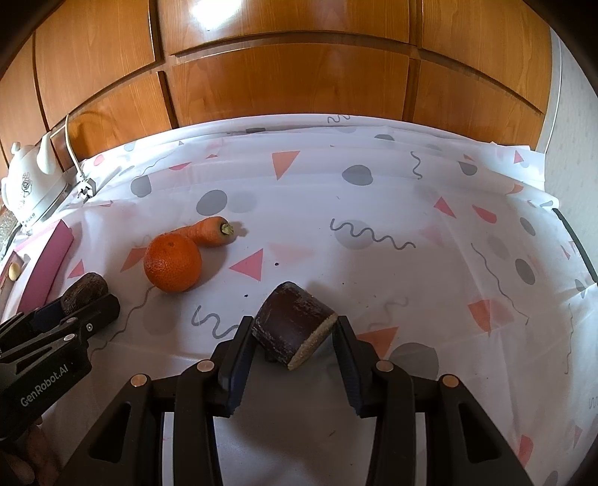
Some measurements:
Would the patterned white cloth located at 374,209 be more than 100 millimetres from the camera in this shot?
Yep.

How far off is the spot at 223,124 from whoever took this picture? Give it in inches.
11.5 inches.

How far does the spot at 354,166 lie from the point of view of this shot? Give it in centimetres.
20.2 centimetres.

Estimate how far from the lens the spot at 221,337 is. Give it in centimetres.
12.0 centimetres.

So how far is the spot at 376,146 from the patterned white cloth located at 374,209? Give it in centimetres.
13.4 centimetres.

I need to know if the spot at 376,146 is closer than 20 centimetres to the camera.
Nope.

